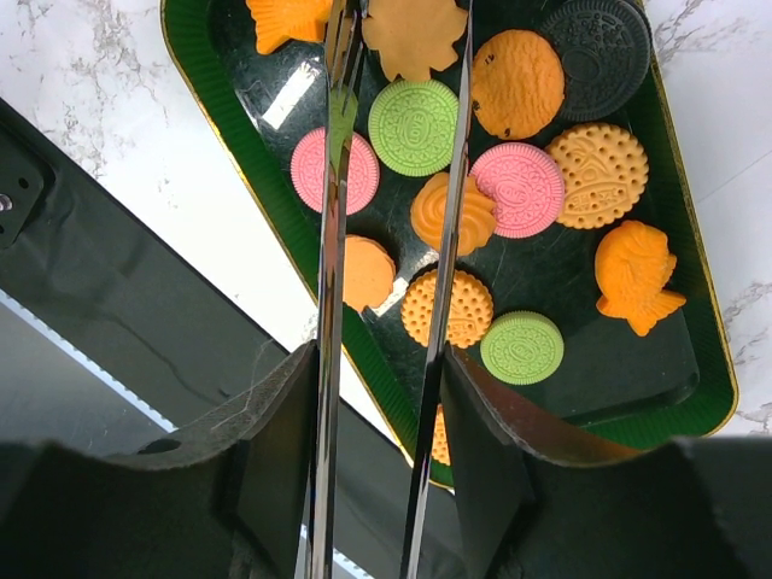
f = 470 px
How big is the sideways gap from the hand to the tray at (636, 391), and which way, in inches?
5.8 right
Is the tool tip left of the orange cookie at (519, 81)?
yes
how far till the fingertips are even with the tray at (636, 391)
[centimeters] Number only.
4.8
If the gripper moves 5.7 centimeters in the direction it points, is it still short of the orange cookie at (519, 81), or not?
yes
